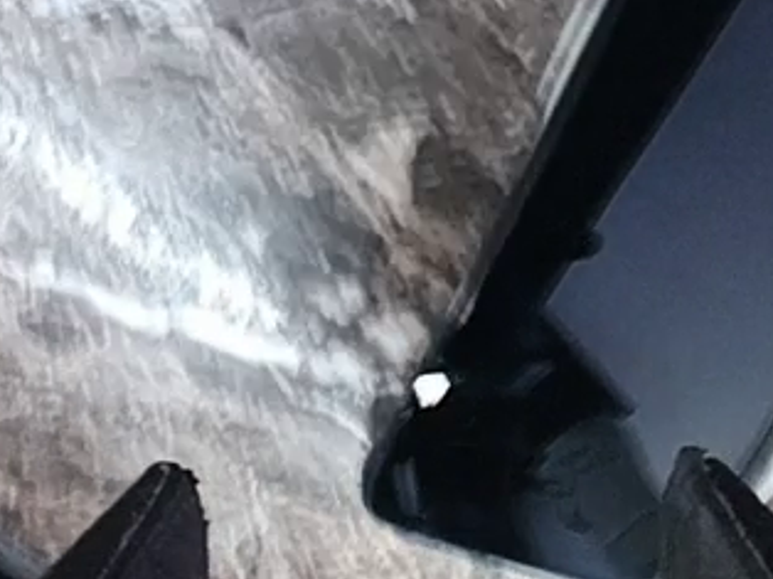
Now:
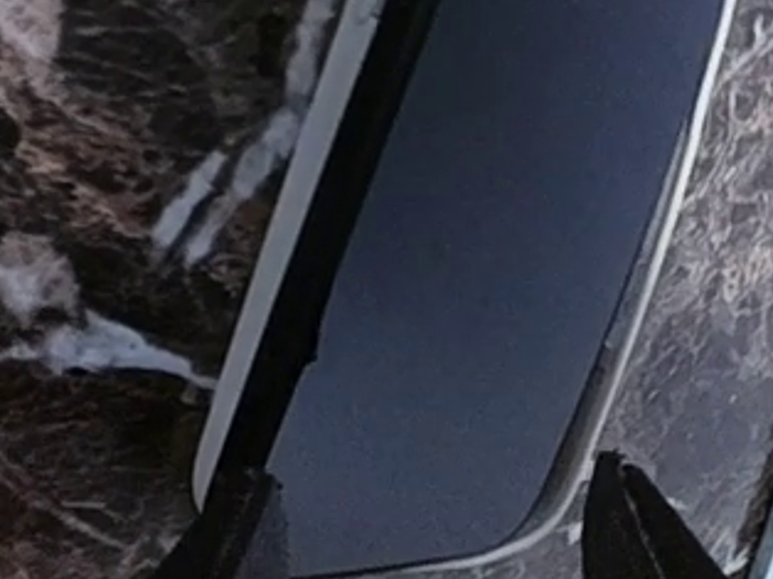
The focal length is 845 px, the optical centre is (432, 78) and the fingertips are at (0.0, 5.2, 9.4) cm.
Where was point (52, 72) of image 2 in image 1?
[410, 211]
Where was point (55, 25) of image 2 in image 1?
[408, 181]
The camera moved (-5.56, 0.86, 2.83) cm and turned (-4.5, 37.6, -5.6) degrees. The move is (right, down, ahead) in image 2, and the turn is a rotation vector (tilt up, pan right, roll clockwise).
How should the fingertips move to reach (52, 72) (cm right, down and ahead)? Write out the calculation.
In image 1: (410, 211)
Lens distortion: too large to triangulate
Estimated depth: about 9.4 cm
Right of the camera: about -4.6 cm
Down from the camera: about -0.1 cm
From the fingertips = (right, down, depth) - fingertips = (-4.6, -0.1, 9.4) - (0.0, 5.2, 9.4) = (-4.6, -5.3, 0.0) cm
Between the fingers? no
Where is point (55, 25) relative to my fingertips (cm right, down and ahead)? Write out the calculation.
In image 1: (408, 181)
Lens distortion: too large to triangulate
Estimated depth: about 9.4 cm
Right of the camera: about -4.5 cm
Down from the camera: about -0.6 cm
From the fingertips = (right, down, depth) - fingertips = (-4.5, -0.6, 9.4) - (0.0, 5.2, 9.4) = (-4.5, -5.8, 0.0) cm
Between the fingers? no
